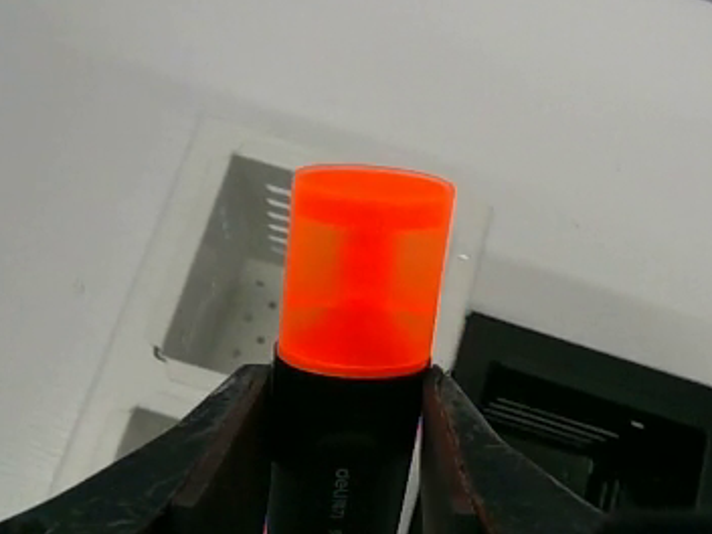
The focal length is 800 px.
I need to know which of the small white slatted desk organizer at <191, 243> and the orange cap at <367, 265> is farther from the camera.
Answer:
the small white slatted desk organizer
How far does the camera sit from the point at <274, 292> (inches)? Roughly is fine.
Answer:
15 in
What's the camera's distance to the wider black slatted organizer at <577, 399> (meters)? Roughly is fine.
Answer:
0.27 m
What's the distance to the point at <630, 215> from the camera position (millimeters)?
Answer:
425 mm
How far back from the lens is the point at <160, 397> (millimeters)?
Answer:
245 mm
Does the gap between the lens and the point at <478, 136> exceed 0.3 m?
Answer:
yes
